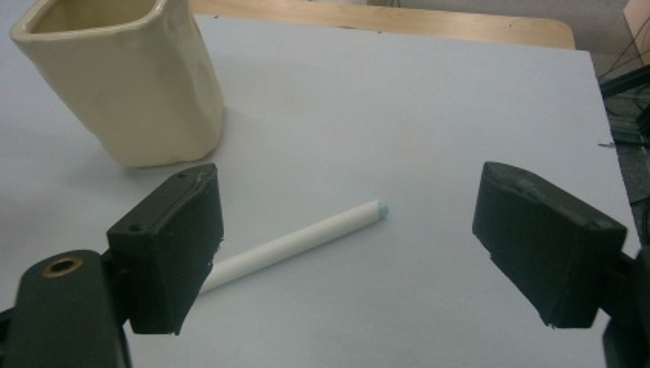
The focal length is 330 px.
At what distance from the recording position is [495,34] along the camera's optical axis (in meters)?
0.379

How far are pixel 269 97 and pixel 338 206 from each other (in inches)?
5.32

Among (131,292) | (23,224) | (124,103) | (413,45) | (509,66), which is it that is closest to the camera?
(131,292)

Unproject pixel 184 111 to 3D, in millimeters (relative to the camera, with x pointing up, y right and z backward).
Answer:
(48, -92, -219)

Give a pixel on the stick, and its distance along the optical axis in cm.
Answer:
[296, 244], 20.3 cm

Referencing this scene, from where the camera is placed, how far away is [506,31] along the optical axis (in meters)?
0.381

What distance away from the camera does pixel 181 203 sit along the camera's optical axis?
7.6 cm

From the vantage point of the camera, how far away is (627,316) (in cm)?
6.3

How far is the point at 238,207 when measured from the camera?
0.229m

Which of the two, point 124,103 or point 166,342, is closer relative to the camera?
point 166,342

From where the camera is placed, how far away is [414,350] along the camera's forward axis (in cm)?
16.7

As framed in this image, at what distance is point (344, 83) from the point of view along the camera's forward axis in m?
0.306

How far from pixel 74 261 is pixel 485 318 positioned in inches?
7.11

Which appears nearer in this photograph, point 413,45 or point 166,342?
point 166,342

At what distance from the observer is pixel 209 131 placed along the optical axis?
24.5cm

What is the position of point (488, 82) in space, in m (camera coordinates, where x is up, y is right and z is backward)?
(0.090, 0.145, -0.293)

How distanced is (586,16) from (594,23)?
0.260 ft

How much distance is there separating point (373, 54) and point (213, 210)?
11.40 inches

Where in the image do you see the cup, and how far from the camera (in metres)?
(123, 85), 0.193 metres
